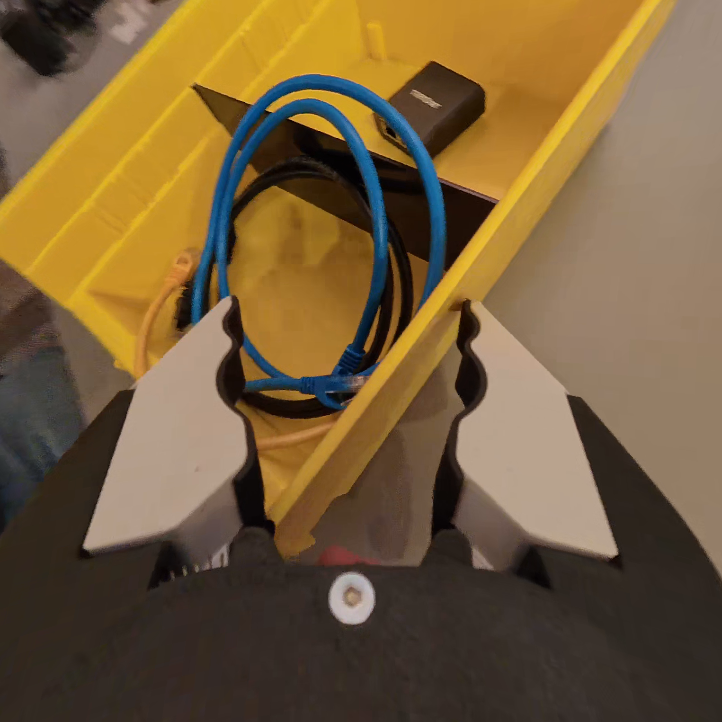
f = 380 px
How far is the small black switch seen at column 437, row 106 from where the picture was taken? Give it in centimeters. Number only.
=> 22.0
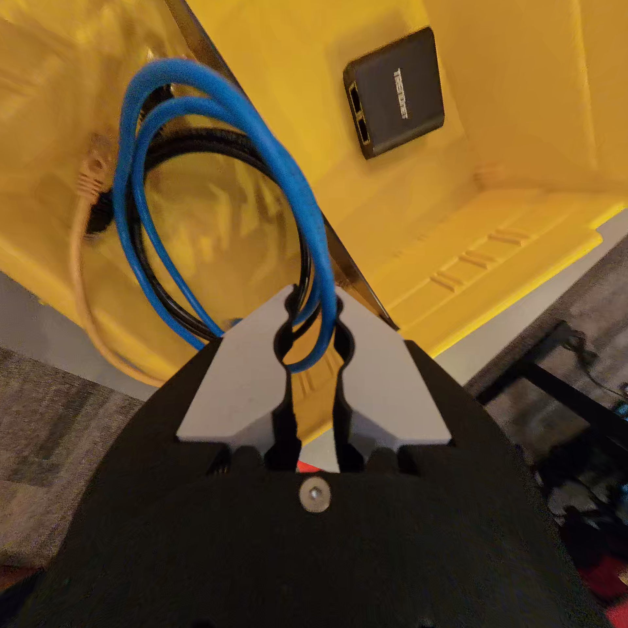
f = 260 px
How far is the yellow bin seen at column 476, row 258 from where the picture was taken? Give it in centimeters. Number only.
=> 16.9
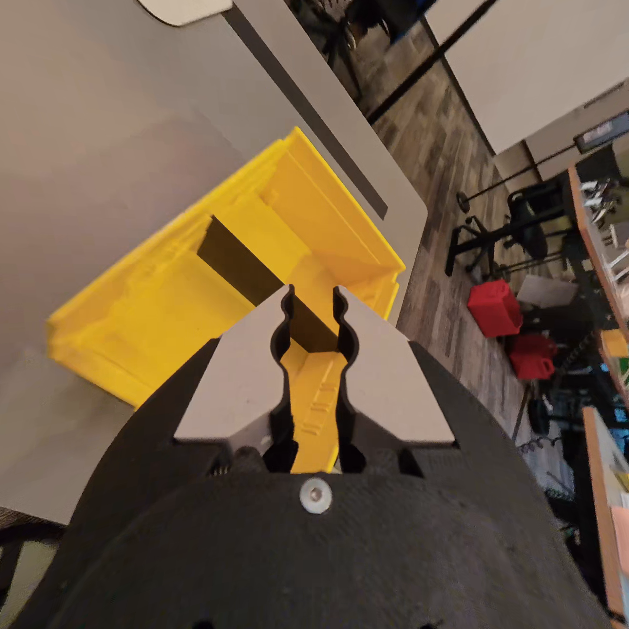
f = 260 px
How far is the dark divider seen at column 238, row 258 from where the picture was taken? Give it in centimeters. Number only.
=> 26.0
